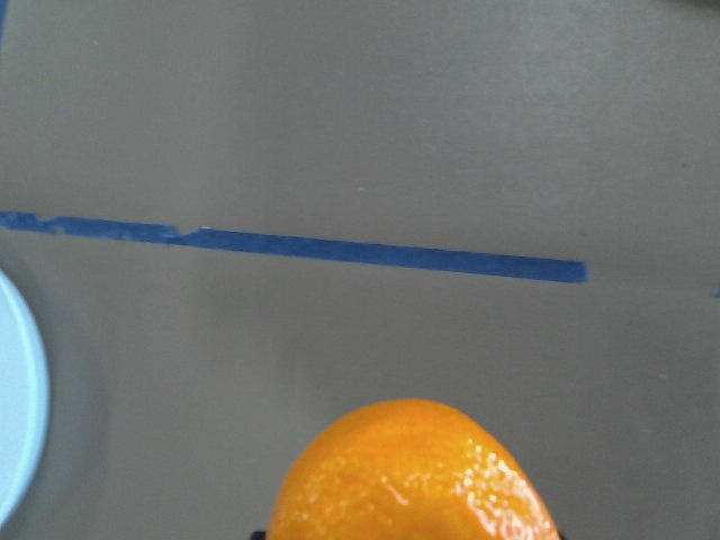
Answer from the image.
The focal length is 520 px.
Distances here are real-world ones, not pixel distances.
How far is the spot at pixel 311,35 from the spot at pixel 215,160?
about 7.7 centimetres
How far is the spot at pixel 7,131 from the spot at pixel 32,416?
about 14.5 centimetres
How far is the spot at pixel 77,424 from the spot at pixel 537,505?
about 20.8 centimetres
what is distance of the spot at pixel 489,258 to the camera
about 23.4 centimetres
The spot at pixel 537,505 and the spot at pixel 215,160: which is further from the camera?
the spot at pixel 215,160
